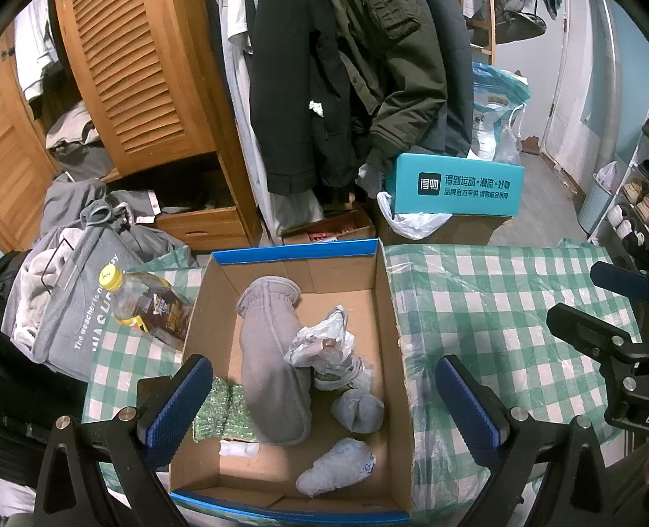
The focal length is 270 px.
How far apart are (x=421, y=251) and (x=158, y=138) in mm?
718

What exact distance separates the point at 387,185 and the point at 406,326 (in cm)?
37.0

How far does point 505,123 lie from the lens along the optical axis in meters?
0.450

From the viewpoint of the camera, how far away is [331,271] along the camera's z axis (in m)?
0.366

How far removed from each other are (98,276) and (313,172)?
0.535 meters

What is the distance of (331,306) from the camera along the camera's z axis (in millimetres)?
394

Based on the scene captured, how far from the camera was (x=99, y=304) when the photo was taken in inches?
15.95

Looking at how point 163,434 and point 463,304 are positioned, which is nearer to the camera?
point 163,434

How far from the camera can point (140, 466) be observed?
4.0cm

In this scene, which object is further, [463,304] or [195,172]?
[195,172]

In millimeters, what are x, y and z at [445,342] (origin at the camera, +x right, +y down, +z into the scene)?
(167, 107, 333)

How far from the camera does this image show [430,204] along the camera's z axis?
55.4 cm

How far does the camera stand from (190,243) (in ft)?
2.994

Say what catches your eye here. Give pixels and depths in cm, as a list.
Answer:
- small grey balled sock [359,410]: 25.5 cm
- green patterned cloth [223,410]: 27.0 cm
- long grey sleeve-like garment [271,368]: 27.7 cm
- yellow-capped bottle [148,307]: 26.9 cm
- crumpled white plastic-looking wad [319,347]: 22.4 cm
- cardboard box [394,333]: 25.8 cm

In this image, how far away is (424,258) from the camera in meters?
0.416

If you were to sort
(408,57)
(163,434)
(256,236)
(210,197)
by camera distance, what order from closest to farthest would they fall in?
1. (163,434)
2. (408,57)
3. (256,236)
4. (210,197)

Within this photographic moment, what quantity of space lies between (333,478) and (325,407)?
3.96 inches

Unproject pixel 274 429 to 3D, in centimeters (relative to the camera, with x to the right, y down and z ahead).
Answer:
(-5.4, 17.9, 24.7)
